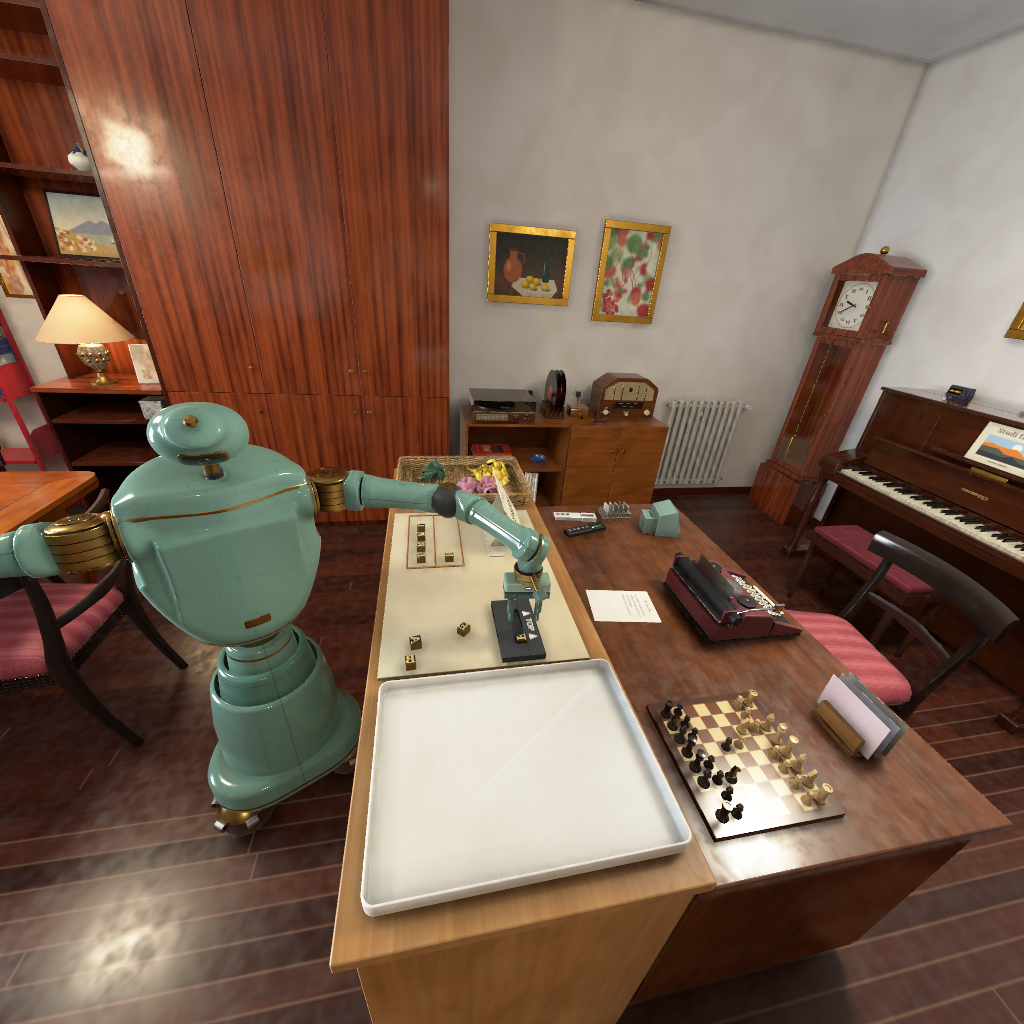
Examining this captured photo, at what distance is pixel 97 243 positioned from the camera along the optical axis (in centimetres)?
234.1

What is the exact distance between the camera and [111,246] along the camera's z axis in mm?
2356

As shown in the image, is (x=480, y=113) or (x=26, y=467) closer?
(x=480, y=113)

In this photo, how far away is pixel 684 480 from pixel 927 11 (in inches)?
112.86

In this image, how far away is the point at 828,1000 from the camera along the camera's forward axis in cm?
117.2

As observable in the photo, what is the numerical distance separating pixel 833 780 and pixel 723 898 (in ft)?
1.13

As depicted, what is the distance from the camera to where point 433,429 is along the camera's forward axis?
2.84 metres

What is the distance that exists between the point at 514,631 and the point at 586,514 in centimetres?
85.0

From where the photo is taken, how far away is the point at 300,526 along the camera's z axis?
1.10 metres

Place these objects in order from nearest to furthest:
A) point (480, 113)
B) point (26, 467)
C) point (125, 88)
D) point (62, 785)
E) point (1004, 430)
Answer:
point (62, 785)
point (125, 88)
point (1004, 430)
point (480, 113)
point (26, 467)

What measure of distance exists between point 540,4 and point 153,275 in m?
2.45

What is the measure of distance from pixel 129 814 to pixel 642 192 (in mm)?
3938

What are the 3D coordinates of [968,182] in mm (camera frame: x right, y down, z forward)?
(2670, -1927, 2522)

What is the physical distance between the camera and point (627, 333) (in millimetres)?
3171

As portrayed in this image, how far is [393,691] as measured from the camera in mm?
972

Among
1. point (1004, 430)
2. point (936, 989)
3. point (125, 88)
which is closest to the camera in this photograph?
point (936, 989)

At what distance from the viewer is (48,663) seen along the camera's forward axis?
54.70 inches

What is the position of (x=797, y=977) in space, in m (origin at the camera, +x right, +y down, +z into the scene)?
(0.800, 1.304, 1.208)

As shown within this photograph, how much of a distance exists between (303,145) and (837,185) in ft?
11.05

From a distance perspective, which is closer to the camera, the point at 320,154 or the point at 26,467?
the point at 320,154

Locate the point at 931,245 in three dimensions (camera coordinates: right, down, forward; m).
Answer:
(2.640, -1.677, 2.713)

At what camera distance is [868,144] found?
2853 millimetres

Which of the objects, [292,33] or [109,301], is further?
[109,301]
